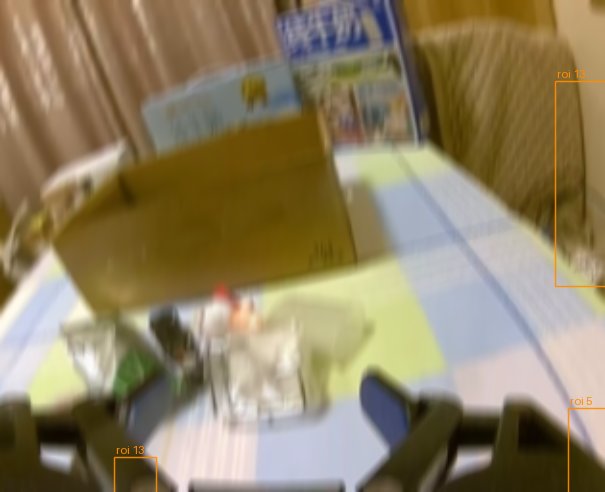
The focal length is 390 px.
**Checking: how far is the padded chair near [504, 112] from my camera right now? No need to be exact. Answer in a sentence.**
That's 739 mm.

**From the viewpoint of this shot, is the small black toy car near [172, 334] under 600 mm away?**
Yes.

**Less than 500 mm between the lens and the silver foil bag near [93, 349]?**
Yes.

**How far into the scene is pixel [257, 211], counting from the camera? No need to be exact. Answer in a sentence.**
Its depth is about 377 mm.

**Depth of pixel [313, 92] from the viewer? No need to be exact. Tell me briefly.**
Estimated at 706 mm.

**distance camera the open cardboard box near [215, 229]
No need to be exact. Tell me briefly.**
Looks like 387 mm.

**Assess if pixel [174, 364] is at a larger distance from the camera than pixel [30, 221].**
No.

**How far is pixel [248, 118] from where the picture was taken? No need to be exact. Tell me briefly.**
Depth: 669 mm.

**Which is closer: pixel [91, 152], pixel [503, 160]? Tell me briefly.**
Pixel [503, 160], by the look of it.

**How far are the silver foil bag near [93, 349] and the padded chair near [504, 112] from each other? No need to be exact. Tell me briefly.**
Around 853 mm, point to point.

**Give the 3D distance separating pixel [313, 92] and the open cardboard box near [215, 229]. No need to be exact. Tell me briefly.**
433 mm or so.

